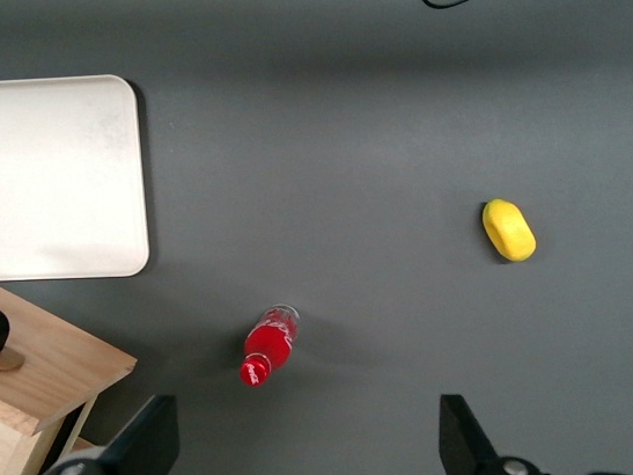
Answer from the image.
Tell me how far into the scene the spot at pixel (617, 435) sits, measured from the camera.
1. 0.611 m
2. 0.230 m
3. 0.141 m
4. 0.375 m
1. 0.611 m
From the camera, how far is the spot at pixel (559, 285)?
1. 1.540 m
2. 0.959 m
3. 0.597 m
3. 0.597 m
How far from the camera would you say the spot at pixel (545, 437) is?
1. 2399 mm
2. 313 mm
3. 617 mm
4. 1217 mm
3. 617 mm
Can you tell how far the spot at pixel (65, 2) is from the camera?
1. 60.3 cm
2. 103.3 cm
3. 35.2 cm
1. 60.3 cm
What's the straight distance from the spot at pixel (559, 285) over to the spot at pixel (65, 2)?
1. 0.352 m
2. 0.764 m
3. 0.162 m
2. 0.764 m
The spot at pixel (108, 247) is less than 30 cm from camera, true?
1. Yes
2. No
2. No
